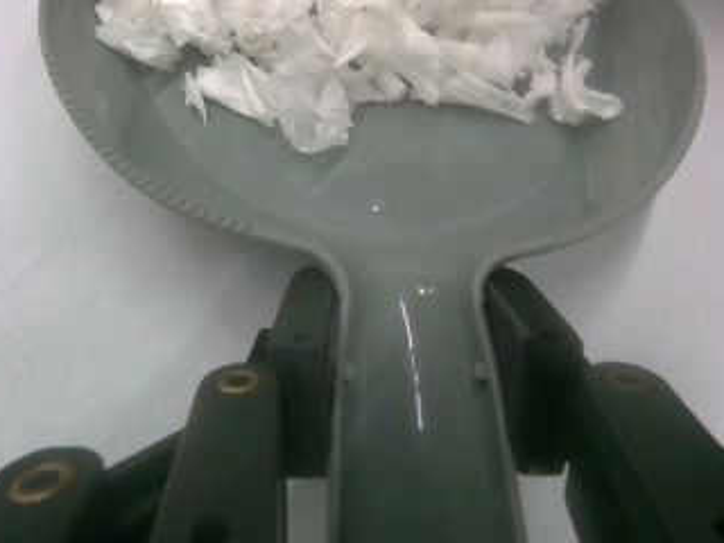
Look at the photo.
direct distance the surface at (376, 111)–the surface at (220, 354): 9 centimetres
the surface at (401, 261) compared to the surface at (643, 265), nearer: The surface at (401, 261)
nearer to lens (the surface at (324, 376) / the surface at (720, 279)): The surface at (324, 376)
